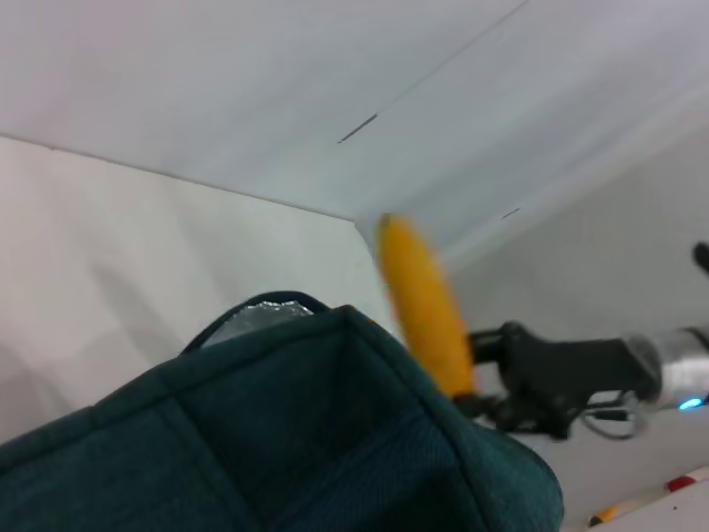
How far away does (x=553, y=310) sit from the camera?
4.940ft

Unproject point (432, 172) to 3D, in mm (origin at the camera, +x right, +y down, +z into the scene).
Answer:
(107, -122, 852)

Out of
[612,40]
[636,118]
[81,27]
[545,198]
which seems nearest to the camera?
[81,27]

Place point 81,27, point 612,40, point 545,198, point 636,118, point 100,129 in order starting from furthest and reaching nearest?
point 545,198, point 636,118, point 612,40, point 100,129, point 81,27

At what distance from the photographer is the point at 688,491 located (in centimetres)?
137.3

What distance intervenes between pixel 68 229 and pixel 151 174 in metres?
0.13

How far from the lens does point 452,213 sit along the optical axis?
108.4 cm

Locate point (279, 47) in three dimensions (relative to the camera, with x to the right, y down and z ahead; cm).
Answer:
(-4.6, -15.2, 46.4)

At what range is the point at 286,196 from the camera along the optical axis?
716 millimetres

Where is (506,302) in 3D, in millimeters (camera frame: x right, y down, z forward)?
(362, 75, 1537)

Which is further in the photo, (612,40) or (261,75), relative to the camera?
(612,40)

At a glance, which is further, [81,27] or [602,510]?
[602,510]

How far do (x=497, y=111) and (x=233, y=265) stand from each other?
14.53 inches

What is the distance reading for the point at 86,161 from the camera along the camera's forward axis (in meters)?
0.48

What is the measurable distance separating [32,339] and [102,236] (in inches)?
4.40

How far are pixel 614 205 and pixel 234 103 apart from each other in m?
1.14

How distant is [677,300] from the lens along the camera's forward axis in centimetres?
142.2

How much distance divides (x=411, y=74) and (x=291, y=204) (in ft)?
0.72

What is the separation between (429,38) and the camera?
542 mm

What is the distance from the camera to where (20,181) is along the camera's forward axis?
1.352 feet

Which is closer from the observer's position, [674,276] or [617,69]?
[617,69]

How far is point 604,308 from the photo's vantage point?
1.47 metres

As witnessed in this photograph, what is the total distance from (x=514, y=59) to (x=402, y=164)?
179 mm
